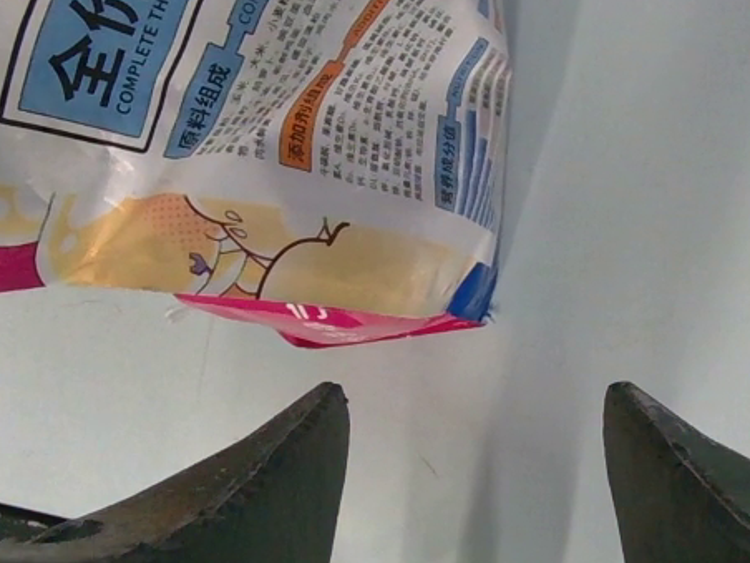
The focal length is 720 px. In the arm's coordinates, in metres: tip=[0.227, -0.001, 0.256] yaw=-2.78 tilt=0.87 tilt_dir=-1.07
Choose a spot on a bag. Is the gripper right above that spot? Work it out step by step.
Bag: pixel (115, 98)
Where the gripper would land: (552, 330)
Error right in the image ≈ -0.085 m
Error up in the image ≈ 0.067 m
Image right, in the arm's axes = (cos(yaw), sin(yaw)) = (cos(-2.78), sin(-2.78)) = (-0.935, -0.354)
Image up, in the arm's axes = (-sin(yaw), cos(yaw)) = (0.354, -0.935)
Move = error right × image right + error up × image up = -0.085 × (-0.935, -0.354) + 0.067 × (0.354, -0.935) = (0.103, -0.033) m
New position = tip + move = (0.227, -0.001) + (0.103, -0.033) = (0.330, -0.034) m
Length of the move = √(0.103² + (-0.033)²) = 0.108 m
Lined up (within 0.02 m)? 0.108 ≥ 0.02, so no
